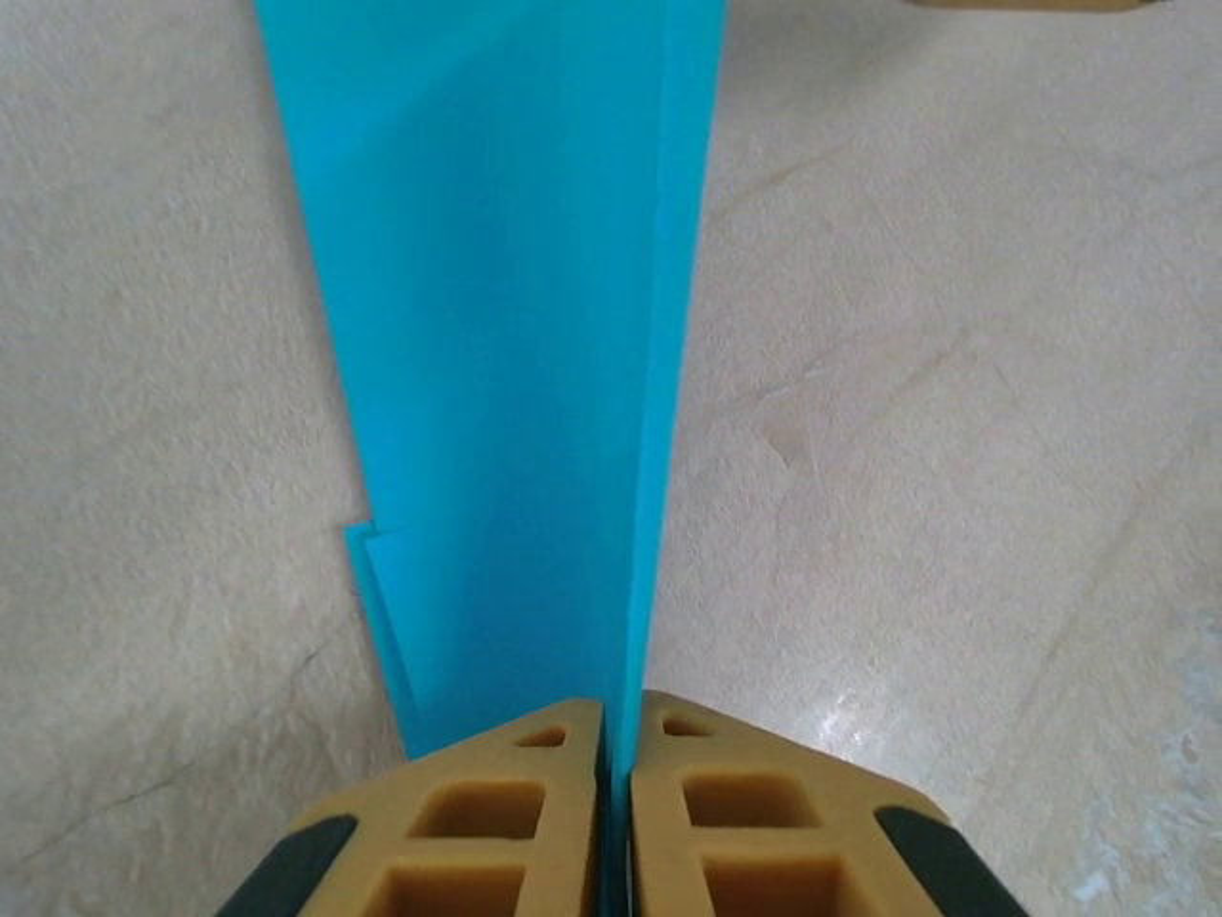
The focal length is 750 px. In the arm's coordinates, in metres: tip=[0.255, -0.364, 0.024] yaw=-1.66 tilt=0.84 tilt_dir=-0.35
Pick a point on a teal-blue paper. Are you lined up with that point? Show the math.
Teal-blue paper: pixel (499, 153)
Where the gripper would land, going straight down: (596, 725)
Gap right in the picture ~ -0.019 m
Gap up in the picture ~ 0.084 m
Picture right, in the arm's axes = (cos(yaw), sin(yaw)) = (cos(-1.66), sin(-1.66)) = (-0.089, -0.996)
Picture up, in the arm's axes = (-sin(yaw), cos(yaw)) = (0.996, -0.089)
Move = gap right * picture right + gap up * picture up = -0.019 * (-0.089, -0.996) + 0.084 * (0.996, -0.089) = (0.085, 0.011) m
New position = tip + move = (0.255, -0.364) + (0.085, 0.011) = (0.340, -0.353) m
Distance to move = sqrt(0.085**2 + 0.011**2) = 0.086 m
Lined up (within 0.02 m)? 0.086 >= 0.02, so no
